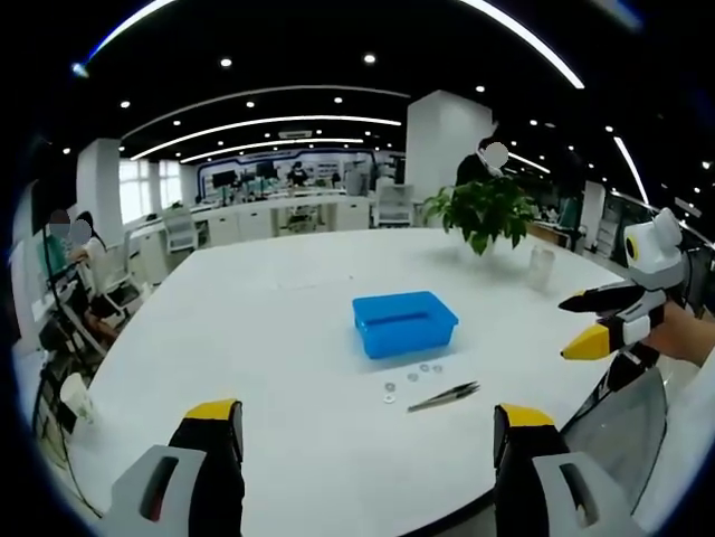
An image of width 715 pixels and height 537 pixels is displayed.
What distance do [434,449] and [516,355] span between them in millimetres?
257

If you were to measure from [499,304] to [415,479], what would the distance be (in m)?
0.485

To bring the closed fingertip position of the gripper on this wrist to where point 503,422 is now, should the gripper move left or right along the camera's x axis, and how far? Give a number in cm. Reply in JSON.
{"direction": "right", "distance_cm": 5.5}

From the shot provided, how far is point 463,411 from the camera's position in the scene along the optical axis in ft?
0.924

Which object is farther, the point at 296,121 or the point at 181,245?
the point at 296,121

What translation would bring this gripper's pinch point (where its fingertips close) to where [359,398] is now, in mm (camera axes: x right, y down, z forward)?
(-21, 90, 190)

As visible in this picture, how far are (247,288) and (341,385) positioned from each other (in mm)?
423

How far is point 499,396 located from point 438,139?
3.302m

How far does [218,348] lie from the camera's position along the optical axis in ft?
1.209

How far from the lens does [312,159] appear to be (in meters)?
4.898

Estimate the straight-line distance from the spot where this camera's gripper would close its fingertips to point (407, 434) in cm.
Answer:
18.7

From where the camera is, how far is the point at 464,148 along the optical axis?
267.7 centimetres

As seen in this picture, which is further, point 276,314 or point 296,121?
point 296,121

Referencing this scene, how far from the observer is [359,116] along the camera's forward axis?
3799 mm

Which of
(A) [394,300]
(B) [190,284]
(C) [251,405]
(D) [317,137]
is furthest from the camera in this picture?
(D) [317,137]

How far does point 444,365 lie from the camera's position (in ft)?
1.201

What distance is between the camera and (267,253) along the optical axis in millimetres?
860

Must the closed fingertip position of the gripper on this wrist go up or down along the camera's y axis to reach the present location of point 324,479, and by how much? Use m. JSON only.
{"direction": "down", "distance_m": 0.147}

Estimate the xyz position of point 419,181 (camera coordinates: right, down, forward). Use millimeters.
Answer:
(735, -1683, 3300)

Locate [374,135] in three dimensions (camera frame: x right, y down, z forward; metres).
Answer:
(0.080, -3.816, 4.894)

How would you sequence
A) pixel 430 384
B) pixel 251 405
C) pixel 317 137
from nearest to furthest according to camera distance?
pixel 251 405 → pixel 430 384 → pixel 317 137

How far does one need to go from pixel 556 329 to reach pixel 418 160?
3482mm

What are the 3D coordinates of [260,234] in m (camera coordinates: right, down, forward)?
(-1.263, -0.653, 2.433)

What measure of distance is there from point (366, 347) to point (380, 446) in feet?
0.538

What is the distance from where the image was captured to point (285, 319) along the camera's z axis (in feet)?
1.549

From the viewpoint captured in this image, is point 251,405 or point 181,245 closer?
point 251,405

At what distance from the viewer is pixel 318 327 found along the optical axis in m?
0.452
